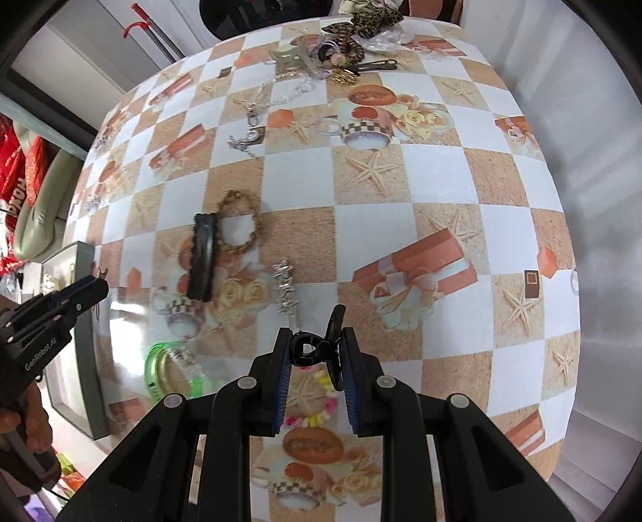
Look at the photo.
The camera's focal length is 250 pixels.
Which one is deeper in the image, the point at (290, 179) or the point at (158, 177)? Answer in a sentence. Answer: Out of the point at (158, 177) and the point at (290, 179), the one further from the camera is the point at (158, 177).
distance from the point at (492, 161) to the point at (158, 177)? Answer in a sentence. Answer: The distance of the point at (492, 161) from the point at (158, 177) is about 38.3 centimetres.
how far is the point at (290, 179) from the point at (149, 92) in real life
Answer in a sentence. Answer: As the crow flies, the point at (149, 92) to the point at (290, 179) is 41.0 centimetres.
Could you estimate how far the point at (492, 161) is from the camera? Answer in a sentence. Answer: The point at (492, 161) lies at roughly 18.2 centimetres from the camera.
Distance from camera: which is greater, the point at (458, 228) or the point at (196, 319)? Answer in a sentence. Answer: Between the point at (458, 228) and the point at (196, 319), the greater distance from the camera belongs to the point at (196, 319).
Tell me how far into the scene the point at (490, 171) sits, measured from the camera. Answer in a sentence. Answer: From where the picture was taken, the point at (490, 171) is about 18.2 centimetres away.
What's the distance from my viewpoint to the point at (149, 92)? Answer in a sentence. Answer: From the look of it, the point at (149, 92) is 29.9 centimetres from the camera.
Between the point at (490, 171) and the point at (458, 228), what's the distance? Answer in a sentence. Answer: The actual distance between the point at (490, 171) and the point at (458, 228) is close to 8.0 centimetres.
